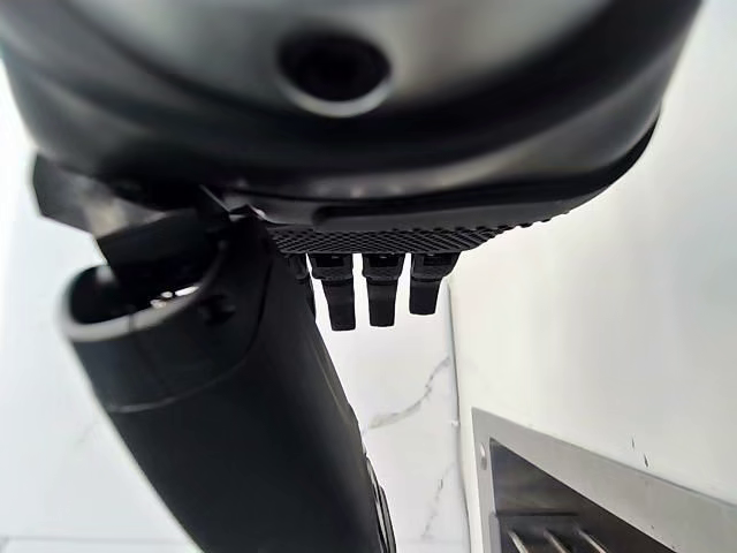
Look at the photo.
the spot at pixel column 408, row 244 camera distance ... 3.4 inches
farther-by the spot at pixel column 450, row 347 vs the spot at pixel column 696, row 280 ... 14.0 inches
camera range to the spot at pixel column 569, row 283 ... 9.2 inches
larger camera distance the spot at pixel column 331, row 432 or the spot at pixel column 682, row 360 ... The spot at pixel column 682, row 360
sensor-to-spot at pixel column 651, row 225 distance ... 6.8 inches
